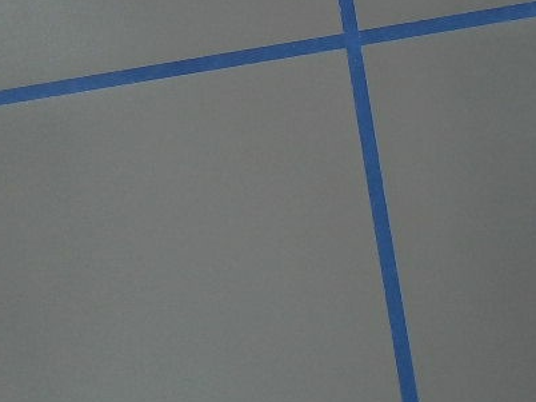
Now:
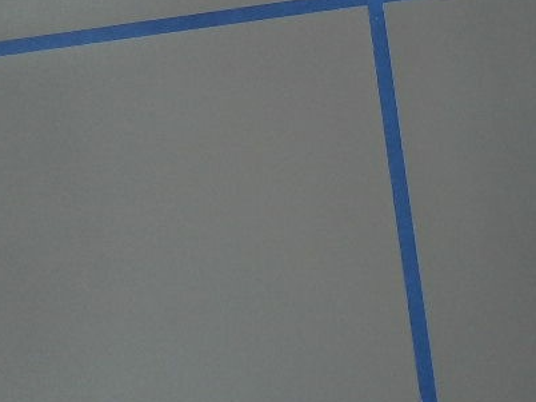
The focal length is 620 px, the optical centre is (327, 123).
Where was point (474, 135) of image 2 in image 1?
[452, 172]
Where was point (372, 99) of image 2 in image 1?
[353, 139]
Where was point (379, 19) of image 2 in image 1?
[357, 61]
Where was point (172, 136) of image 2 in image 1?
[159, 181]
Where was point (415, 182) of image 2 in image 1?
[396, 220]
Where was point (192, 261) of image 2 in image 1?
[181, 302]
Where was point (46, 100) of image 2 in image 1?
[34, 149]
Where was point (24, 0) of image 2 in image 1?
[12, 51]
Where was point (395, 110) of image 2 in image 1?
[375, 149]
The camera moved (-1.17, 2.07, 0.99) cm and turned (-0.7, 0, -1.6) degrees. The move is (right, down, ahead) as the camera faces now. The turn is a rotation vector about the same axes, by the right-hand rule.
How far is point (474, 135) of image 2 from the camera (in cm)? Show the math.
Match in image 1: (452, 172)
Lens distortion: small
Corrected for the turn = (452, 172) rotated by (0.7, 0, 1.6) degrees = (451, 168)
Shift in y = 168 - 135 = 33 px
Pixels from centre = 168 - 123 = 45 px
Depth = (focal length * move down - pixels from centre * move ahead) / shift = (620 * 2.07 - 45 * 0.99) / 33 = (1283.4 - 44.55) / 33 = 1238.85 / 33 = 37.5 cm
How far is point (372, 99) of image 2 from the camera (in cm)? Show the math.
Match in image 1: (353, 139)
Lens distortion: small
Corrected for the turn = (353, 139) rotated by (0.7, 0, 1.6) degrees = (353, 132)
Shift in y = 132 - 99 = 33 px
Pixels from centre = 132 - 123 = 9 px
Depth = (focal length * move down - pixels from centre * move ahead) / shift = (620 * 2.07 - 9 * 0.99) / 33 = (1283.4 - 8.91) / 33 = 1274.49 / 33 = 38.6 cm
